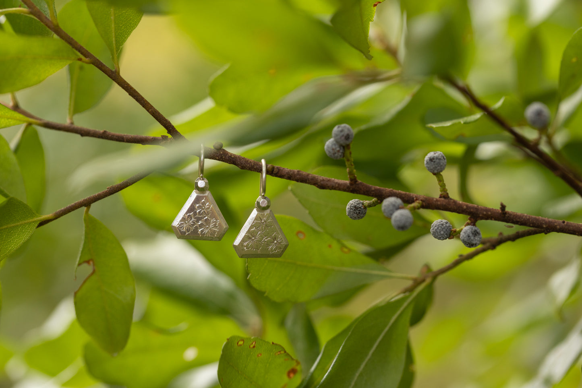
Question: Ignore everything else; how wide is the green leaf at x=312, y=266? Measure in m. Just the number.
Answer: 0.018

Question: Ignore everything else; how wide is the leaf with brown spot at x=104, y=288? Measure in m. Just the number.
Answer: 0.015

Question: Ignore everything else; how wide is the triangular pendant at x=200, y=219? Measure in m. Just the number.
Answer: 0.011

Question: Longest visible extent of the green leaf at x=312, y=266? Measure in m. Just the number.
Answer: 0.038

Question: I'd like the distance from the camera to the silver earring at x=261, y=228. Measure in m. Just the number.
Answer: 0.125

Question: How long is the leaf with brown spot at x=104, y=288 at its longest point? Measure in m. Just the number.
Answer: 0.034

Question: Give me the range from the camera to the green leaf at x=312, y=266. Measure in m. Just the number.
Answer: 0.145

